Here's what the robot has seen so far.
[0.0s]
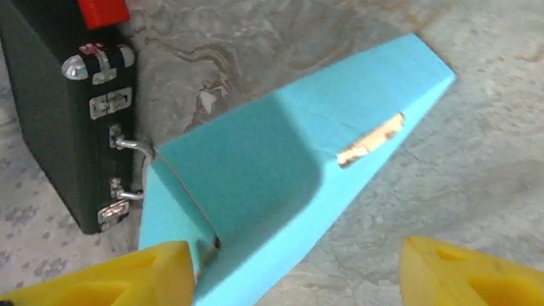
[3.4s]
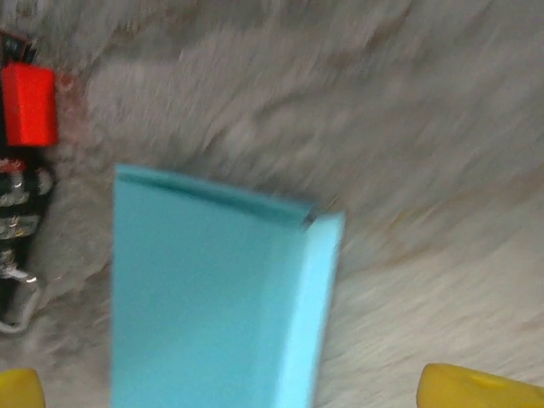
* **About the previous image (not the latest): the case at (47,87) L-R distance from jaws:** left by 0.244 m
